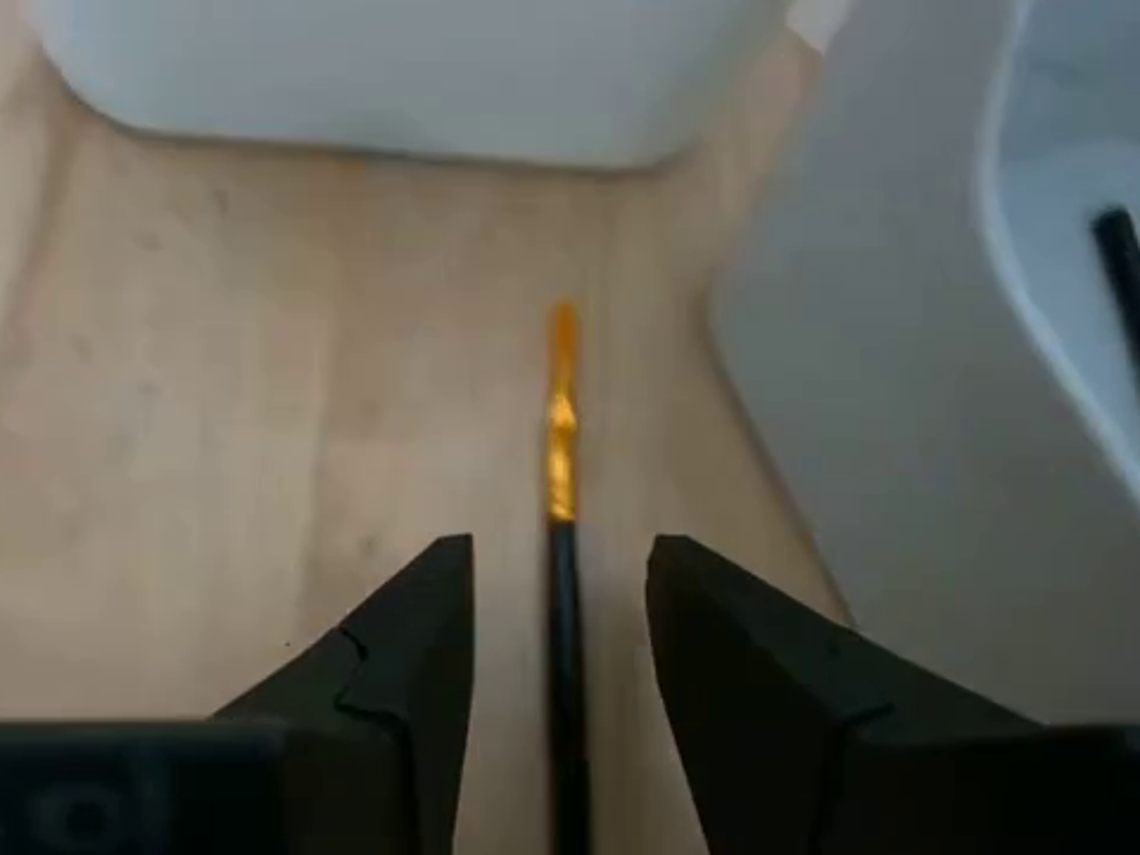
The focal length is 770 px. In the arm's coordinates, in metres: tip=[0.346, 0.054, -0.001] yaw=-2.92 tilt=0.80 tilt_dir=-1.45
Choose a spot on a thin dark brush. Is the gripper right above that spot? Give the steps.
Thin dark brush: pixel (556, 485)
Spot straight below the gripper: (554, 569)
Offset right in the image ≈ 0.001 m
Offset up in the image ≈ 0.012 m
Image right, in the arm's axes = (cos(yaw), sin(yaw)) = (cos(-2.92), sin(-2.92)) = (-0.976, -0.220)
Image up, in the arm's axes = (-sin(yaw), cos(yaw)) = (0.220, -0.976)
Move = offset right × image right + offset up × image up = 0.001 × (-0.976, -0.220) + 0.012 × (0.220, -0.976) = (0.002, -0.012) m
Target = tip + move = (0.346, 0.054) + (0.002, -0.012) = (0.348, 0.042) m
Distance to move = √(0.002² + (-0.012)²) = 0.012 m
Lined up (within 0.02 m)? 0.012 < 0.02, so yes
